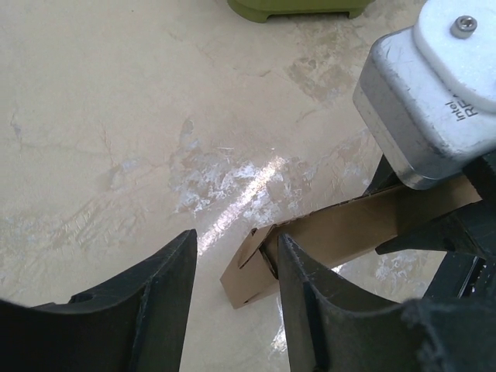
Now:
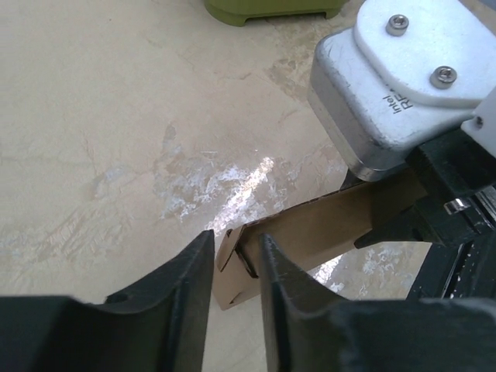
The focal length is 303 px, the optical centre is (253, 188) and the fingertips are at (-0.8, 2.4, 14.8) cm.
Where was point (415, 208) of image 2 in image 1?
[451, 217]
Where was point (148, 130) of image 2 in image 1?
[165, 123]
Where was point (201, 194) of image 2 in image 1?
[216, 190]
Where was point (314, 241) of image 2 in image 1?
[337, 244]
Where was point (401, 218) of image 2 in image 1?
[432, 226]
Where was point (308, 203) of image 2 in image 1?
[338, 205]
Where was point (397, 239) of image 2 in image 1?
[424, 247]
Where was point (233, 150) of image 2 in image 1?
[250, 148]
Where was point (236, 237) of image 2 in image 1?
[263, 236]
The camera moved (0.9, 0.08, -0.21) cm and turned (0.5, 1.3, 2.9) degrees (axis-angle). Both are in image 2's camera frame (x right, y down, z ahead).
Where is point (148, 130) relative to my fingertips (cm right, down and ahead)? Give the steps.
Match in image 1: (165, 123)
Lens distortion: small
With the camera's turn undone = (165, 123) rotated by (-0.5, -1.3, -2.9) degrees = (155, 130)
Disparity in x = 155 - 148 = 7 px, too small to triangulate
Depth ~ 36.0 cm
Right of the camera = (x - centre x) * depth / focal length = (148 - 253) * 36.0 / 303 = -12.5 cm
Down from the camera = (y - centre y) * depth / focal length = (130 - 188) * 36.0 / 303 = -6.9 cm
Offset = (right, down, depth) - fingertips = (-12.5, -6.9, 36.0) - (-0.8, 2.4, 14.8) = (-11.7, -9.3, 21.2) cm
Between the fingers? no
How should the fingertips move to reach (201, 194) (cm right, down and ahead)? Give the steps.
Match in image 1: (216, 190)
Lens distortion: small
With the camera's turn undone = (216, 190) rotated by (-0.5, -1.3, -2.9) degrees = (209, 195)
Disparity in x = 209 - 201 = 8 px, too small to triangulate
Depth ~ 34.2 cm
Right of the camera = (x - centre x) * depth / focal length = (201 - 253) * 34.2 / 303 = -5.9 cm
Down from the camera = (y - centre y) * depth / focal length = (194 - 188) * 34.2 / 303 = 0.7 cm
Offset = (right, down, depth) - fingertips = (-5.9, 0.7, 34.2) - (-0.8, 2.4, 14.8) = (-5.1, -1.7, 19.4) cm
Between the fingers? no
